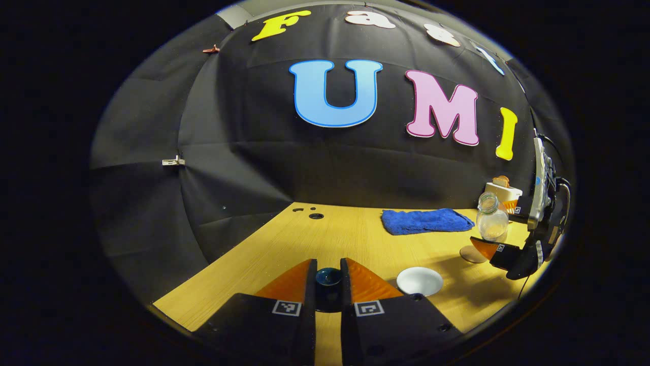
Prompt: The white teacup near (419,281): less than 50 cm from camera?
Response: yes

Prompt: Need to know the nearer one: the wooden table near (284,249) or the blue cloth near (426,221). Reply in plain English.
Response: Weighing the wooden table near (284,249) against the blue cloth near (426,221) for camera distance, the nearer is the wooden table.

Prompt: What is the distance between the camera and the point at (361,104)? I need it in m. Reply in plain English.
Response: Along the camera's viewing axis, the point at (361,104) is 0.476 m out.

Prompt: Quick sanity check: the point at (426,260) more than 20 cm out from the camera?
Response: yes

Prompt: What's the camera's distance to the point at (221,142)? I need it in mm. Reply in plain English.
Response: Seen from the camera, the point at (221,142) lies at a depth of 571 mm.

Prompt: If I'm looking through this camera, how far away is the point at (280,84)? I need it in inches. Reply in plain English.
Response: Along the camera's viewing axis, the point at (280,84) is 18.9 in out.

